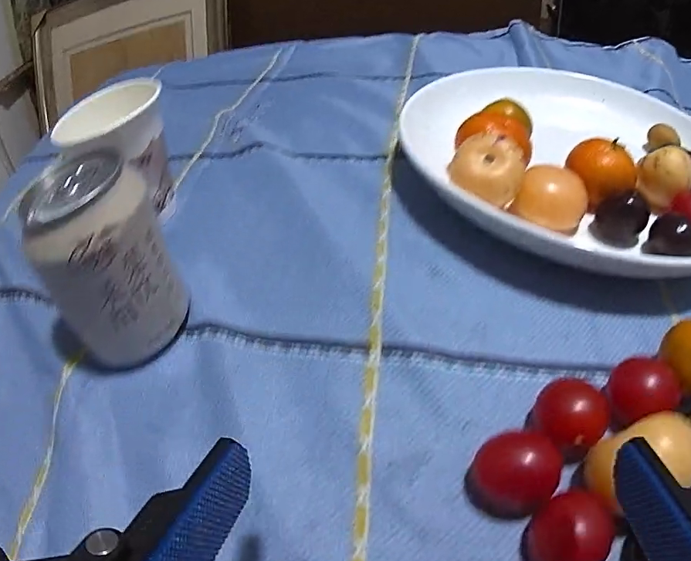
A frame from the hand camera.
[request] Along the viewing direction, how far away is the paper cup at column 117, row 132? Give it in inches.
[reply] 9.2
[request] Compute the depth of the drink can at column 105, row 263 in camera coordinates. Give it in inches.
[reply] 7.0
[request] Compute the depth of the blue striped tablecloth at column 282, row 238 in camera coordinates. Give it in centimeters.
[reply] 27.0
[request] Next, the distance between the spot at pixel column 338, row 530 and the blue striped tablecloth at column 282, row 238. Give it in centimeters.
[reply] 16.5
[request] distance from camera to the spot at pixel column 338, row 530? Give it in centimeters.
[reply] 15.5
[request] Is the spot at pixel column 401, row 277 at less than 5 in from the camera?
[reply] No.
